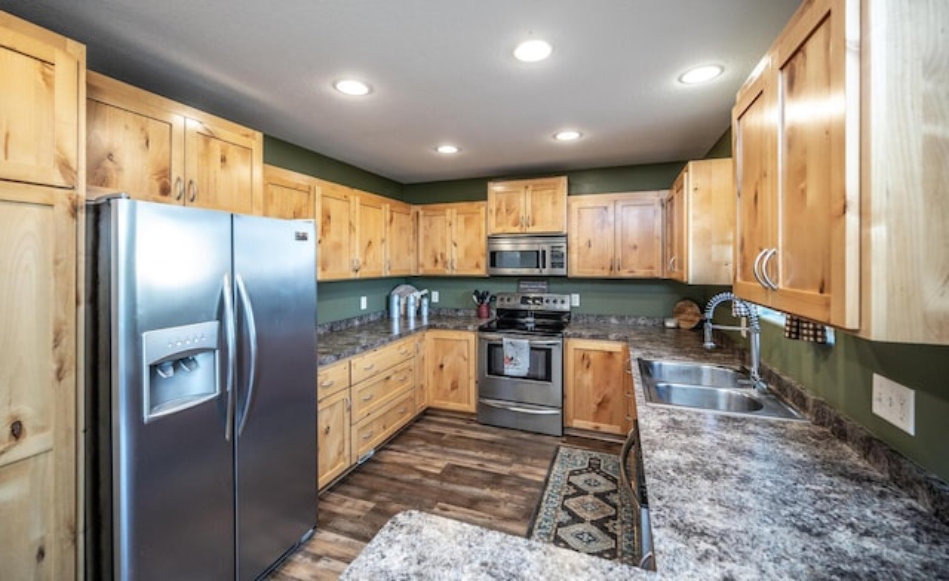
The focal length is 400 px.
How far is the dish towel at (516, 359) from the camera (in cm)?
346.9
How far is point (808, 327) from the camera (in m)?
1.532
